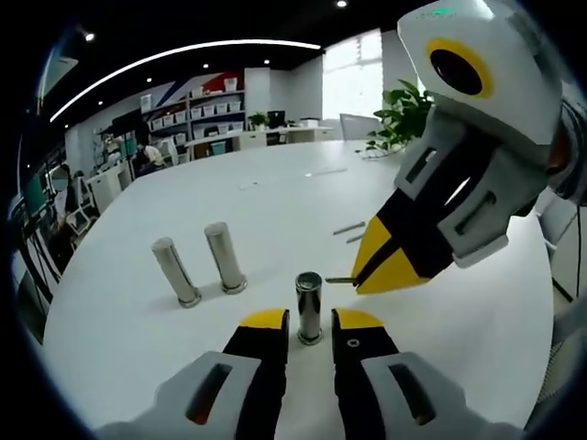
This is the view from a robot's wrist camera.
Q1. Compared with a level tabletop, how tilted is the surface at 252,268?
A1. About 0°.

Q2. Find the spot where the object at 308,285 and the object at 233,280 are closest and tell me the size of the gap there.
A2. About 7.0 centimetres.

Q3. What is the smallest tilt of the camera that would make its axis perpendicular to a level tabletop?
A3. About 61°.

